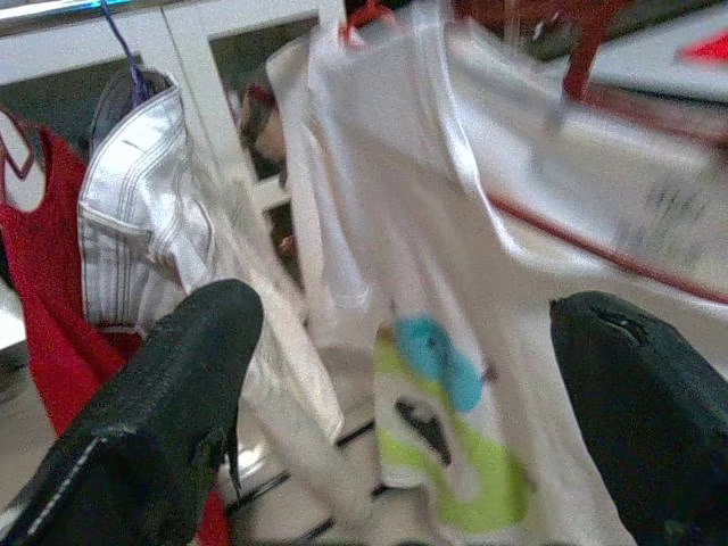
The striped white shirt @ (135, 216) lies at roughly 35.5 centimeters from the camera.
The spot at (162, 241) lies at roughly 36.5 centimeters from the camera.
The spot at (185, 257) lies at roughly 38.6 centimeters from the camera.
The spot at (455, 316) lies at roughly 43.4 centimeters from the camera.
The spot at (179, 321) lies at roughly 7.8 centimeters from the camera.
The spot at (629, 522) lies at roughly 7.6 centimeters from the camera.
